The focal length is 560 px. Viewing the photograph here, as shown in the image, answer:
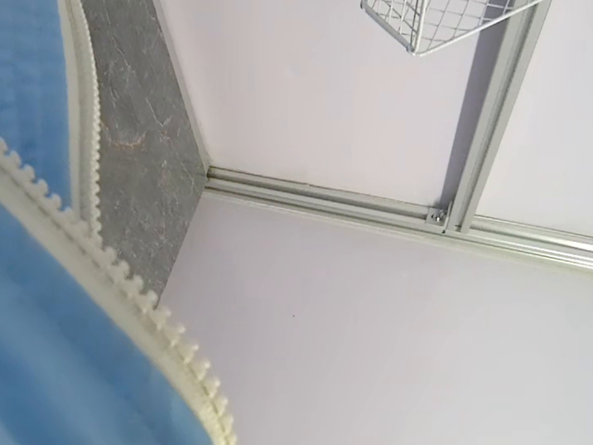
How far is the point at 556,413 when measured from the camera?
0.763m

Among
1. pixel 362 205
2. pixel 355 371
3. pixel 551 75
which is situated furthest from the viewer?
pixel 362 205

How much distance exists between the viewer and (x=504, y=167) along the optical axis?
77.5 cm

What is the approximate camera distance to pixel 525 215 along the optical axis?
2.747ft

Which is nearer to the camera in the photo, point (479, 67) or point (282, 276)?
point (479, 67)

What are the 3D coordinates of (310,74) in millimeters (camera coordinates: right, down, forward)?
(10, -166, 751)

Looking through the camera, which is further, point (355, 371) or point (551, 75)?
point (355, 371)

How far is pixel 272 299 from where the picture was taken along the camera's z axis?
854mm

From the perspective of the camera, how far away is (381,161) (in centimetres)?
83.8

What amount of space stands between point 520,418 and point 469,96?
0.387 meters

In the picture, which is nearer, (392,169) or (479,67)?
(479,67)

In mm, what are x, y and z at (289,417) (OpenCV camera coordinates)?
(-11, 259, 772)

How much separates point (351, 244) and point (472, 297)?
185 millimetres

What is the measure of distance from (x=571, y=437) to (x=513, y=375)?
0.312 ft

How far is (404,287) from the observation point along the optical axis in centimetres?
85.4

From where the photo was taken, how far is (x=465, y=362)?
0.800 metres

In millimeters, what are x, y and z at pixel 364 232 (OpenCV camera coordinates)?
(99, 21, 901)

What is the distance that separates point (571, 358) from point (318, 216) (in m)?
0.393

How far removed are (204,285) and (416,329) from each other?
32.0 centimetres

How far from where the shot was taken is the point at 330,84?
75.5 cm

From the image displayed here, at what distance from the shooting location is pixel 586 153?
725 millimetres

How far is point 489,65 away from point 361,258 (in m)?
0.312

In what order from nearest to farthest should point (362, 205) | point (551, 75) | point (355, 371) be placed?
point (551, 75) → point (355, 371) → point (362, 205)
